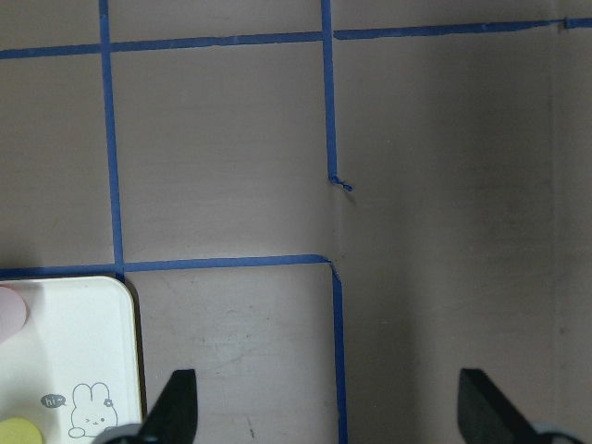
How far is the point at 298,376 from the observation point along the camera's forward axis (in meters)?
0.476

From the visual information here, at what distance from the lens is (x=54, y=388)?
47.8 centimetres

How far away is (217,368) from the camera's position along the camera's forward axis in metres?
0.477

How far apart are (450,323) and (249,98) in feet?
1.078

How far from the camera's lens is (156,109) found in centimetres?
46.4

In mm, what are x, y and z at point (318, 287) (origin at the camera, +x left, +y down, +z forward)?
(-22, 70, 471)

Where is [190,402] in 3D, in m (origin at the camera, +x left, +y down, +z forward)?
(0.034, 0.056, 0.135)

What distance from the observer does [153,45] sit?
0.461m

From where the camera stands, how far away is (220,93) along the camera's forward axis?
0.463 m

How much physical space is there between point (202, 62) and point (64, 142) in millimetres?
174

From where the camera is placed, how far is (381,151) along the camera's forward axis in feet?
1.520

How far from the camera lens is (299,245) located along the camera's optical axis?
0.469 meters

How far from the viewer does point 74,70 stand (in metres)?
0.464

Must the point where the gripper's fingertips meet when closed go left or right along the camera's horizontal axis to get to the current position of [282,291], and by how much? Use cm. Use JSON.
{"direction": "left", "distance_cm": 3.0}

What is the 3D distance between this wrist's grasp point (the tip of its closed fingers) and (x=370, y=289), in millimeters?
318

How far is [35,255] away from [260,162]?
0.269m

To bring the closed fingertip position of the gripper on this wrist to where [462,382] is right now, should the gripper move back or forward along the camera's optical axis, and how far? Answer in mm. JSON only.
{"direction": "back", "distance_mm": 19}

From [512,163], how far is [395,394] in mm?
283

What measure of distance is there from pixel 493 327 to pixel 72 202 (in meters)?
0.482

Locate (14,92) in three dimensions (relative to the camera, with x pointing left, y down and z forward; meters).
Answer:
(0.310, -0.143, 0.466)

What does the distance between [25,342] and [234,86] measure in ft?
1.200

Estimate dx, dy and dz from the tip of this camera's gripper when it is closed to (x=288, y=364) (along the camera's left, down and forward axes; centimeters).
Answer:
(2.4, 9.9, 31.5)
